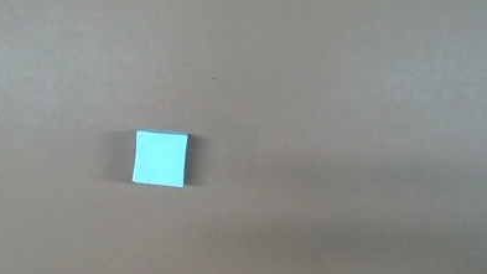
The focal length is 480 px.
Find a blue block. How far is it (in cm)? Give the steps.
Position in the image: (160, 159)
Opposite edges: (158, 184), (162, 133)
Size in pixels = √((162 - 158)² + (184 - 133)²) = 51 px
Actual size ≈ 5.8 cm
Distance from the camera = focal length · actual size / size in pixels = 480 · 5.8 / 51 = 54.6 cm
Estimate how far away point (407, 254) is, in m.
0.629
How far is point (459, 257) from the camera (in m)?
0.631
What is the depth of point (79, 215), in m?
0.613
